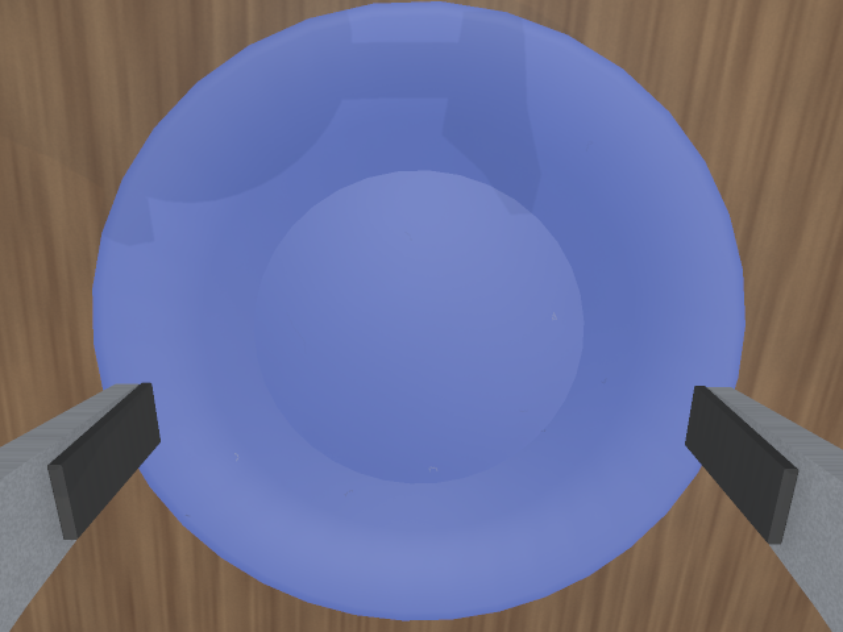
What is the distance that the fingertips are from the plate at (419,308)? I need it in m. 0.073
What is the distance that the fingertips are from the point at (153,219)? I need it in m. 0.096
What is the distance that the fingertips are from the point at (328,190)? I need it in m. 0.084
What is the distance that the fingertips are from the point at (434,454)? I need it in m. 0.090
